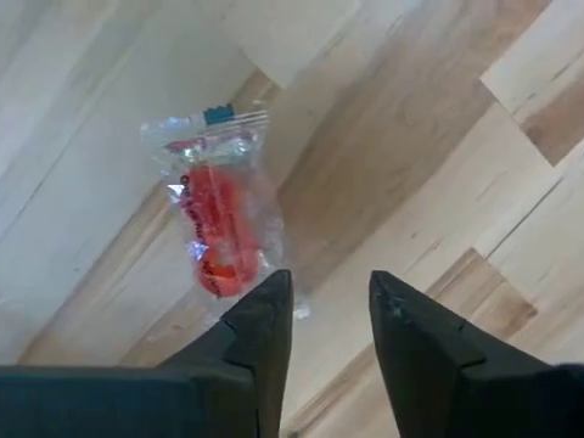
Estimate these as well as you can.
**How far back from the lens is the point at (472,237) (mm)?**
145

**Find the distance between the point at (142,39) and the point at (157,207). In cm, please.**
5.2

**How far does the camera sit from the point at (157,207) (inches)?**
5.2

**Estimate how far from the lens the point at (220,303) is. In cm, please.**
14.4

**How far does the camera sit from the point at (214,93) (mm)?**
125

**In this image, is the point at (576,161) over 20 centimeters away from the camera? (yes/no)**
No.

